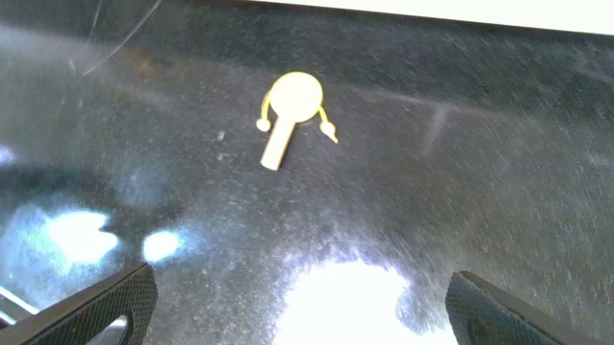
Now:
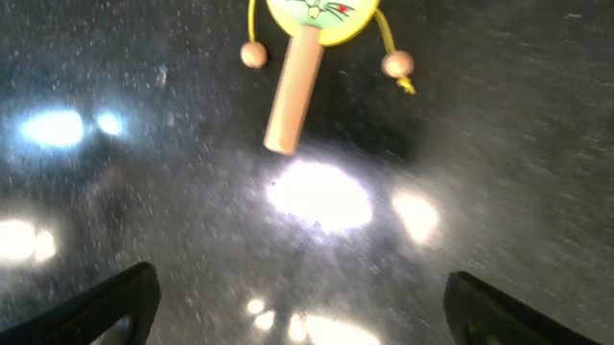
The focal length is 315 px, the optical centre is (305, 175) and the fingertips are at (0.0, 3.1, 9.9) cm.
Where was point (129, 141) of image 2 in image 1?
[196, 167]
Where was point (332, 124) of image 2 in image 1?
[298, 158]
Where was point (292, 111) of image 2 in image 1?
[275, 150]
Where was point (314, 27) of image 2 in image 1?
[290, 112]
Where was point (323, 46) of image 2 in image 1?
[296, 122]
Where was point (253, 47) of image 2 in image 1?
[264, 122]
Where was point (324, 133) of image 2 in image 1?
[295, 163]
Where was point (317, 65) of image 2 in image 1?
[291, 130]
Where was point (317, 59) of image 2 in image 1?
[292, 128]
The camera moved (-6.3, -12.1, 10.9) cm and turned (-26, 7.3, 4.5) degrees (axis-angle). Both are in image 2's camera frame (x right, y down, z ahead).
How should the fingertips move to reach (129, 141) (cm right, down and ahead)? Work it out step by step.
In image 1: (196, 167)
Lens distortion: small
With the camera's turn undone = (196, 167) rotated by (26, -7.3, -4.5) degrees = (124, 19)
Disparity in y = 19 - 141 = -122 px
Pixels from centre = 19 - 175 = -156 px
Depth = (focal length * move down - pixels from centre * move ahead) / disparity = (315 * (-12.1) - (-156) * 10.9) / (-122) = (-3811.5 - (-1700.4)) / (-122) = -2111.1 / (-122) = 17.3 cm
Right of the camera = (x - centre x) * depth / focal length = (129 - 305) * 17.3 / 315 = -9.7 cm
Down from the camera = (y - centre y) * depth / focal length = (141 - 175) * 17.3 / 315 = -1.9 cm
From the fingertips = (right, down, depth) - fingertips = (-9.7, -1.9, 17.3) - (0.0, 3.1, 9.9) = (-9.7, -5.0, 7.4) cm
Would closing now pinch that exact spot? no
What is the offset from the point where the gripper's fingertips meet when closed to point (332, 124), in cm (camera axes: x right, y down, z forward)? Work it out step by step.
In image 1: (298, 158)
Lens distortion: small
With the camera's turn undone = (298, 158) rotated by (26, -7.3, -4.5) degrees = (245, 1)
Disparity in y = 1 - 124 = -123 px
Pixels from centre = 1 - 175 = -174 px
Depth = (focal length * move down - pixels from centre * move ahead) / disparity = (315 * (-12.1) - (-174) * 10.9) / (-123) = (-3811.5 - (-1896.6)) / (-123) = -1914.9 / (-123) = 15.6 cm
Right of the camera = (x - centre x) * depth / focal length = (332 - 305) * 15.6 / 315 = 1.3 cm
Down from the camera = (y - centre y) * depth / focal length = (124 - 175) * 15.6 / 315 = -2.5 cm
From the fingertips = (right, down, depth) - fingertips = (1.3, -2.5, 15.6) - (0.0, 3.1, 9.9) = (1.3, -5.6, 5.7) cm
Would closing now pinch that exact spot? no
